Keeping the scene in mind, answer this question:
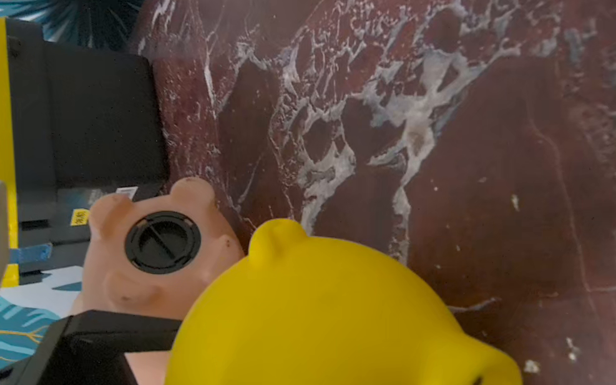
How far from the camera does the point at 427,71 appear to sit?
167 millimetres

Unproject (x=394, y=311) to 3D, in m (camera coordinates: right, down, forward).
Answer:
(0.023, 0.030, 0.113)

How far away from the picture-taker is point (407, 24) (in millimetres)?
174

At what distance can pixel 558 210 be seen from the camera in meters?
0.130

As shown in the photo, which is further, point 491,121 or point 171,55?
point 171,55

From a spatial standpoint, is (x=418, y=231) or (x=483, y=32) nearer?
(x=483, y=32)

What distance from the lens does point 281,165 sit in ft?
0.854

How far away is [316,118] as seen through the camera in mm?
228

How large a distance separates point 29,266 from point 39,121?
247 millimetres

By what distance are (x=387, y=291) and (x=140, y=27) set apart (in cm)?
48.8

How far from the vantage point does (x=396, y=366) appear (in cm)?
10.3

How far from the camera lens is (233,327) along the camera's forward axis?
0.116 metres

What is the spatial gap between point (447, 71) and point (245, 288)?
0.106 meters

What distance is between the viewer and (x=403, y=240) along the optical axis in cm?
18.3

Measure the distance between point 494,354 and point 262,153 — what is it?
0.203m

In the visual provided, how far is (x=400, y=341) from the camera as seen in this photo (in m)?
0.107

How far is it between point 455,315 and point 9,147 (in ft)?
1.206

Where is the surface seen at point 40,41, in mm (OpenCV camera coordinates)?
(-249, -131, 392)

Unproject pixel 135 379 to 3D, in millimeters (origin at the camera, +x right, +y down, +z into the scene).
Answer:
(-75, 75, 184)

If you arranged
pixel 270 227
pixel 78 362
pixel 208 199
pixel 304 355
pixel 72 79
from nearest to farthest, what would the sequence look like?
pixel 304 355, pixel 270 227, pixel 78 362, pixel 208 199, pixel 72 79

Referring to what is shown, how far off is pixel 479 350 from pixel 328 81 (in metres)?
0.150

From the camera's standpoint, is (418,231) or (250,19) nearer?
(418,231)

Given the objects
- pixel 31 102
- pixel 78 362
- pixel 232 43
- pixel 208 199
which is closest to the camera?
pixel 78 362
